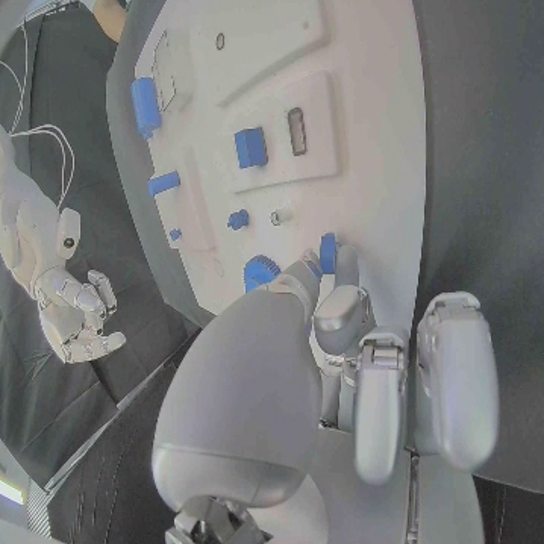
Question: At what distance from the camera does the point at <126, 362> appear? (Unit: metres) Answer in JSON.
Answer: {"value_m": 1.06}

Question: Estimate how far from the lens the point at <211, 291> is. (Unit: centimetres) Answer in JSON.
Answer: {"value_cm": 33}

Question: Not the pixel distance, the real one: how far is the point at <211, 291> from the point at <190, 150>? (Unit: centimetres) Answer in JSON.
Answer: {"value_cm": 18}

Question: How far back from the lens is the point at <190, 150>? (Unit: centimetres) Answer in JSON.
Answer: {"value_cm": 22}

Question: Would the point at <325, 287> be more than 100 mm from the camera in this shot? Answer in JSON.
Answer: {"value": true}

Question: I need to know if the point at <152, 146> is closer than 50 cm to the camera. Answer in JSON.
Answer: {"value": true}

